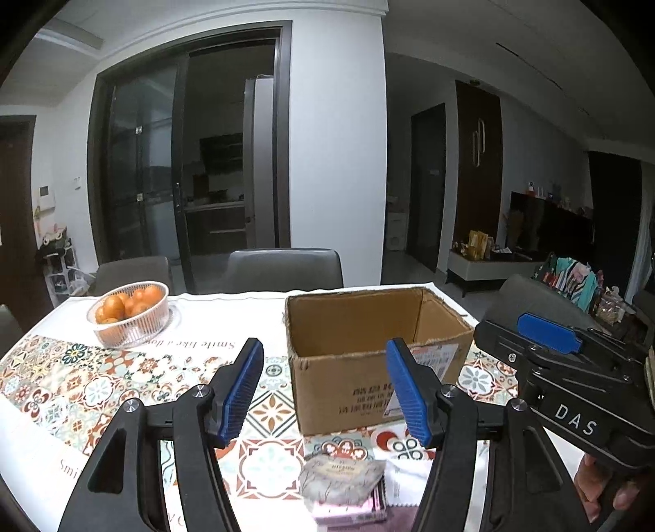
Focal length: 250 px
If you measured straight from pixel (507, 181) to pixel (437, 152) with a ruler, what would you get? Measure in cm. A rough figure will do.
93
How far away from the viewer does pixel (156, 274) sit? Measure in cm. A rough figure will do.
72
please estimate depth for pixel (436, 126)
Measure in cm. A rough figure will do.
244
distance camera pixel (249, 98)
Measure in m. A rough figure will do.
1.36
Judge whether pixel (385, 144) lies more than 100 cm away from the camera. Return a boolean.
True
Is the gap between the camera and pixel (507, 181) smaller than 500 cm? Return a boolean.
True
